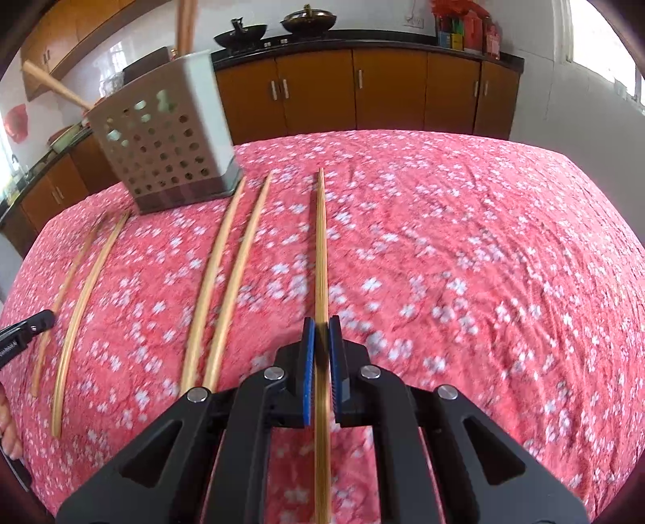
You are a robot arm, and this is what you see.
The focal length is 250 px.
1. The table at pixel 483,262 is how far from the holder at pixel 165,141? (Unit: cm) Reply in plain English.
Just about 27.4 cm.
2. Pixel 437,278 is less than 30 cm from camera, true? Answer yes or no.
Yes.
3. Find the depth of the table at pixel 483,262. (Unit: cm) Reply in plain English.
Estimated at 14.8 cm.
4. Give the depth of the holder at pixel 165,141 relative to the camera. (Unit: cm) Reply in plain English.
Around 16.9 cm.
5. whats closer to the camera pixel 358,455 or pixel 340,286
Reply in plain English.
pixel 358,455
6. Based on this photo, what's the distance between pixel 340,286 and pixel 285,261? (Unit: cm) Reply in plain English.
I'd say 4.2 cm.
